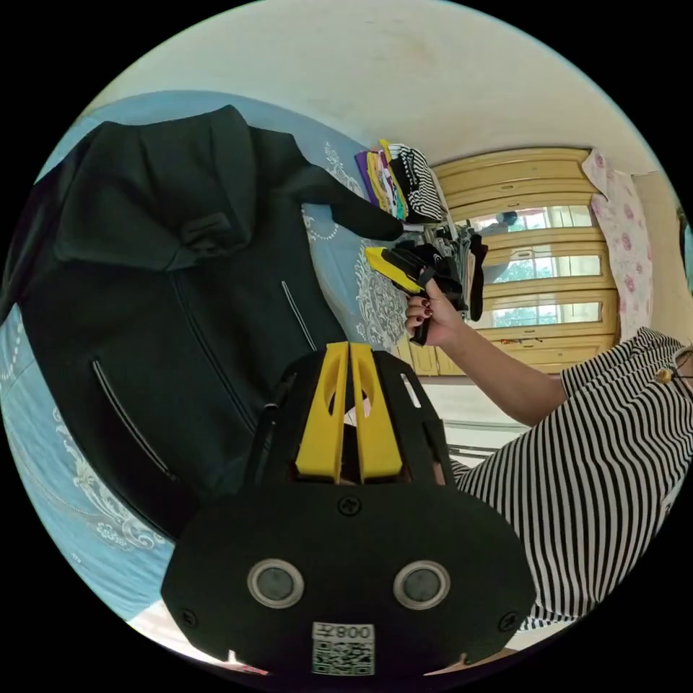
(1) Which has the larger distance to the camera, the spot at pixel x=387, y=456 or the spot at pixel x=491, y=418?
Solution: The spot at pixel x=491, y=418.
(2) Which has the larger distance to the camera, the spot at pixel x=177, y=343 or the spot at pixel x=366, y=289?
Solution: The spot at pixel x=366, y=289.
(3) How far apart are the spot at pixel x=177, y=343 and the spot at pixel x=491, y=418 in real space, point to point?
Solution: 313 cm.
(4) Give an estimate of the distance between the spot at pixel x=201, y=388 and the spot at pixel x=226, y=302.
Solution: 15 cm.
